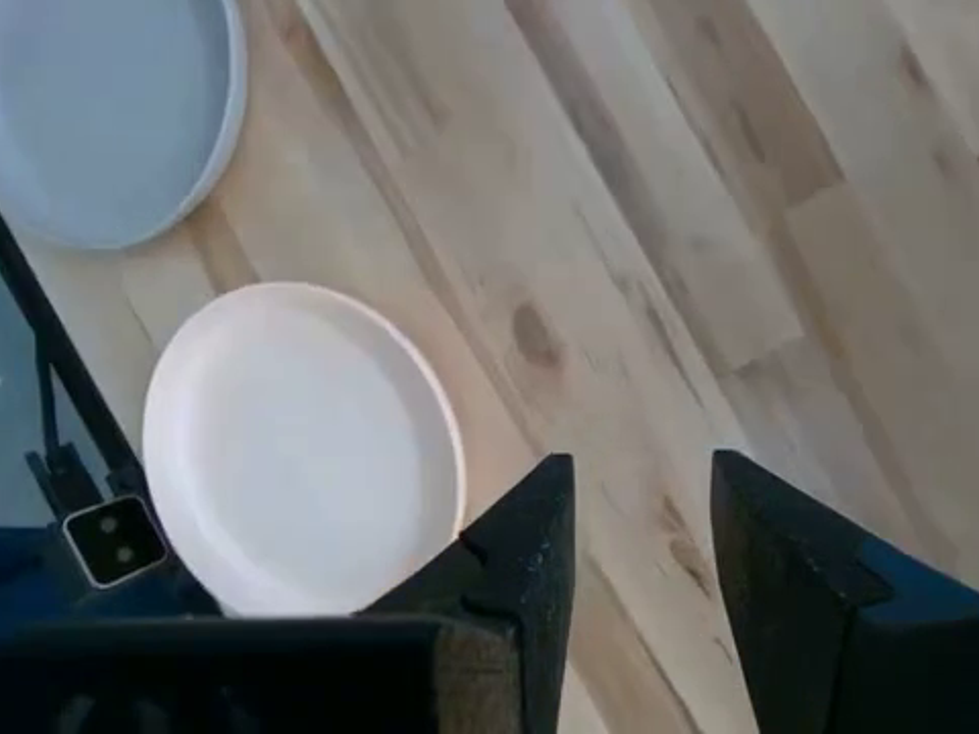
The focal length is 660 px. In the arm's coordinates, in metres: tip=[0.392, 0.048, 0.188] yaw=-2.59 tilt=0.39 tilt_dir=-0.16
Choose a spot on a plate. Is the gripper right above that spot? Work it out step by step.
Plate: at (304, 455)
Where the gripper would land: (735, 365)
Gap right in the image ≈ -0.224 m
Gap up in the image ≈ -0.056 m
Image right, in the arm's axes = (cos(yaw), sin(yaw)) = (cos(-2.59), sin(-2.59)) = (-0.852, -0.524)
Image up, in the arm's axes = (-sin(yaw), cos(yaw)) = (0.524, -0.852)
Move = gap right · image right + gap up · image up = -0.224 · (-0.852, -0.524) + (-0.056) · (0.524, -0.852) = (0.162, 0.165) m
Target = tip + move = (0.392, 0.048) + (0.162, 0.165) = (0.554, 0.213) m
Length of the move = √(0.162² + 0.165²) = 0.231 m
Lined up (within 0.02 m)? 0.231 ≥ 0.02, so no
